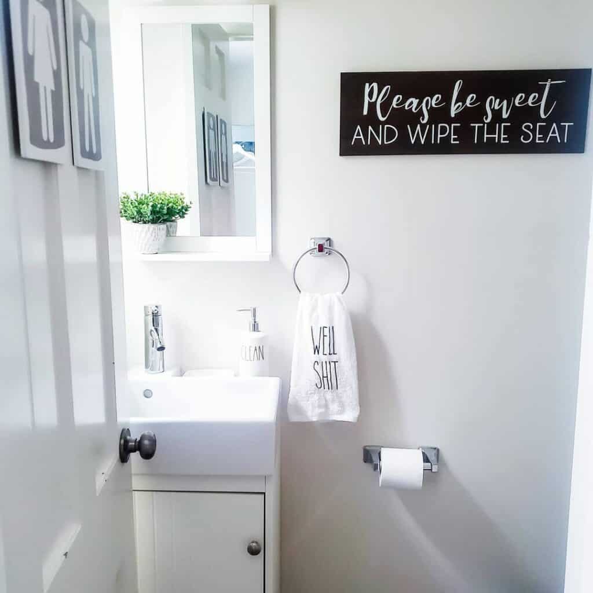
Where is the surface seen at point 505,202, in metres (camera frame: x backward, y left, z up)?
(-1.57, -0.61, 0.28)

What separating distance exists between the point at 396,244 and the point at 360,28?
0.62 m

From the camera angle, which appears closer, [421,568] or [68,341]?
[68,341]

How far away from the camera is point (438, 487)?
68.2 inches

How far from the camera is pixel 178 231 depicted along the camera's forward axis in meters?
1.64

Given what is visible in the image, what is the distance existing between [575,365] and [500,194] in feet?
1.91

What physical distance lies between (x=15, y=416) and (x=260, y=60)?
1.25m

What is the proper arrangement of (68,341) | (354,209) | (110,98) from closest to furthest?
1. (68,341)
2. (110,98)
3. (354,209)

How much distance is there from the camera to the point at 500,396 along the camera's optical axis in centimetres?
167

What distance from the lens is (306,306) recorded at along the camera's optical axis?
5.21 ft

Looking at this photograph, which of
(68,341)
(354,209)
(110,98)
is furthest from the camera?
(354,209)

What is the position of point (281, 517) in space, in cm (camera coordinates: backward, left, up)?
(-177, 5, -73)

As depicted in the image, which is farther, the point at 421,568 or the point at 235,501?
the point at 421,568

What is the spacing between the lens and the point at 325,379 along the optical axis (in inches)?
62.6

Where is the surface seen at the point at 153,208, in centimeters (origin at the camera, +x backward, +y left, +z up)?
(-152, 41, 25)

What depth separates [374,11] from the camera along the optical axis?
149cm

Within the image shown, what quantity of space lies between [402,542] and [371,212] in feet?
3.56

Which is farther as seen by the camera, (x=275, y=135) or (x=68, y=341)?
(x=275, y=135)

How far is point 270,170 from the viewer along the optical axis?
157 centimetres

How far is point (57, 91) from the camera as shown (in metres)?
0.69

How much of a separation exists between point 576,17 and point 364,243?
84 centimetres

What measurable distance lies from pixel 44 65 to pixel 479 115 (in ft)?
4.03

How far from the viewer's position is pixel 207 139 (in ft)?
5.17
